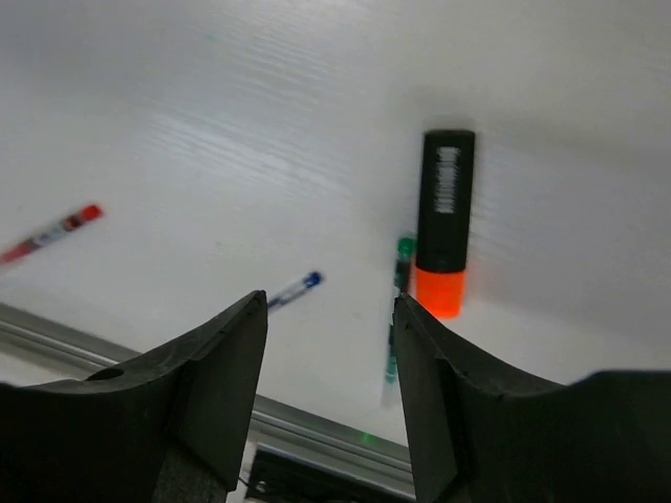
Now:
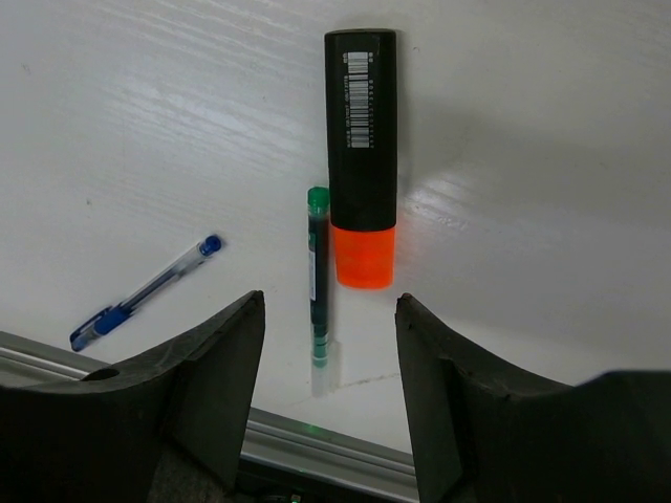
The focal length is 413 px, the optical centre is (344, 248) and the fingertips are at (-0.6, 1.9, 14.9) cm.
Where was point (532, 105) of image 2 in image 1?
[576, 186]
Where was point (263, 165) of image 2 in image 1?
[364, 220]
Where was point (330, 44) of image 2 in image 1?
[428, 141]
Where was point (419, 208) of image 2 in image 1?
[486, 257]
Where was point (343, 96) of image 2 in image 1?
[434, 176]
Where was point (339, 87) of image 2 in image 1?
[431, 169]
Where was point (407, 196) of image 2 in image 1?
[477, 247]
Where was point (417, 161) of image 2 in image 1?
[487, 223]
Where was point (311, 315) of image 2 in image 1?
[389, 337]
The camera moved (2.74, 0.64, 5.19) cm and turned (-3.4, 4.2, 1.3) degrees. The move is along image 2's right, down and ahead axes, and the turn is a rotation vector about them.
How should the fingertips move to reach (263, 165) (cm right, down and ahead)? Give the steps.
Match in image 1: (364, 220)
Lens distortion: small
With the camera's turn undone = (364, 220) rotated by (3.4, -4.2, -1.3) degrees = (333, 195)
Disparity in x = 333 − 263 = 70 px
Pixels from centre = 333 − 344 = -11 px
Depth = (focal length × move right − pixels from centre × move ahead) / disparity = (413 × 2.74 − (-11) × 5.19) / 70 = (1131.62 − (-57.09)) / 70 = 1188.71 / 70 = 17.0 cm
Right of the camera = (x − centre x) × depth / focal length = (263 − 344) × 17.0 / 413 = -3.3 cm
Down from the camera = (y − centre y) × depth / focal length = (165 − 248) × 17.0 / 413 = -3.4 cm
Offset = (right, down, depth) − fingertips = (-3.3, -3.4, 17.0) − (-0.6, 1.9, 14.9) = (-2.7, -5.3, 2.1) cm
Would closing now pinch that exact spot? no
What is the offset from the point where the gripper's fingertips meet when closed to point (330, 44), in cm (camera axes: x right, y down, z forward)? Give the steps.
Match in image 1: (428, 141)
Lens distortion: small
With the camera's turn undone = (428, 141) rotated by (3.4, -4.2, -1.3) degrees = (395, 114)
Disparity in y = 114 − 44 = 70 px
Pixels from centre = 114 − 248 = -134 px
Depth = (focal length × move down − pixels from centre × move ahead) / disparity = (413 × 0.64 − (-134) × 5.19) / 70 = (264.32 − (-695.46)) / 70 = 959.78 / 70 = 13.7 cm
Right of the camera = (x − centre x) × depth / focal length = (330 − 344) × 13.7 / 413 = -0.5 cm
Down from the camera = (y − centre y) × depth / focal length = (44 − 248) × 13.7 / 413 = -6.8 cm
Offset = (right, down, depth) − fingertips = (-0.5, -6.8, 13.7) − (-0.6, 1.9, 14.9) = (0.1, -8.7, -1.2) cm
Would closing now pinch that exact spot? no
